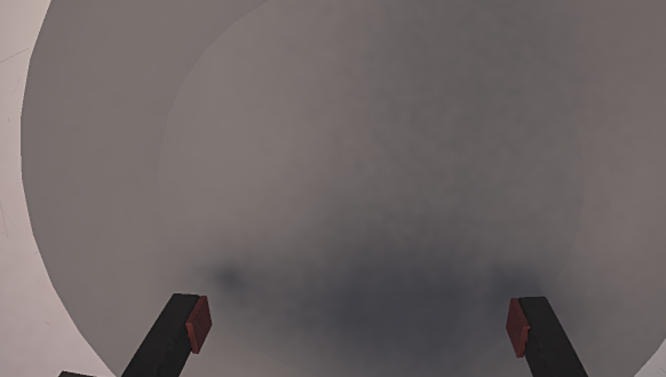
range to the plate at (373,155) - 16 cm
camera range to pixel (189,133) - 16 cm
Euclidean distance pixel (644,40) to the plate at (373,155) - 10 cm
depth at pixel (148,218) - 17 cm
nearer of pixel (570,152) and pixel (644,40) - Pixel (644,40)
